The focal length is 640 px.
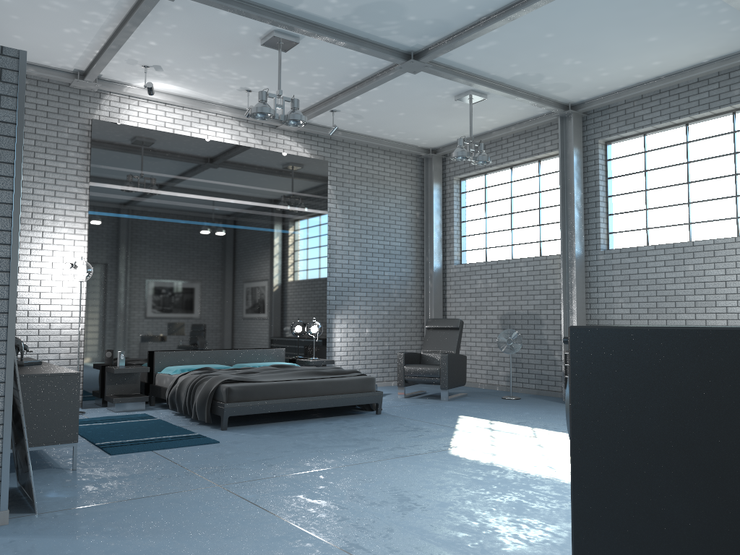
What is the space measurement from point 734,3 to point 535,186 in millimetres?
4228

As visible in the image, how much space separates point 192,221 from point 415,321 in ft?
13.7

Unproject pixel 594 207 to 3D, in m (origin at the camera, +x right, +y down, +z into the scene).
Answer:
(3.02, -0.94, 8.63)

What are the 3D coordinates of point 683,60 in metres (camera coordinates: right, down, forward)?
(3.53, -2.45, 7.22)

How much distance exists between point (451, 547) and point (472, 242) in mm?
8065

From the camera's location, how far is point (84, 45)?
6908 millimetres

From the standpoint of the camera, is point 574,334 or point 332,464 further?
point 332,464

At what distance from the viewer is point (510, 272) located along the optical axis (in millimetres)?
9775

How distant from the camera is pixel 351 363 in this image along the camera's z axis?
10046 millimetres

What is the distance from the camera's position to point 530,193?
976 cm

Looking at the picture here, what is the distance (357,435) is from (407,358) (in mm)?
3094

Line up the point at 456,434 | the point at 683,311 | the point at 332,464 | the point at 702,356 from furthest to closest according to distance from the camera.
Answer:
the point at 683,311
the point at 456,434
the point at 332,464
the point at 702,356

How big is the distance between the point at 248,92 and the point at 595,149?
184 inches

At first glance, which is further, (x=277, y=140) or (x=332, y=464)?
(x=277, y=140)

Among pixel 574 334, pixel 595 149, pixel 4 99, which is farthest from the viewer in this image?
pixel 595 149

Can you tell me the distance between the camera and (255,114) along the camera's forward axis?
6.58 m

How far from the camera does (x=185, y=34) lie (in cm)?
662

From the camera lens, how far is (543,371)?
9.20 meters

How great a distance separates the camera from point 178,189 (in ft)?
27.5

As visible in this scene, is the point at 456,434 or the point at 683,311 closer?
the point at 456,434

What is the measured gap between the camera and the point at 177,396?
6.92 metres

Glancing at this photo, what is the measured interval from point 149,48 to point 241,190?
2403 mm

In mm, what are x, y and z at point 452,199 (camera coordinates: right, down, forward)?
(1404, -1319, 10878)
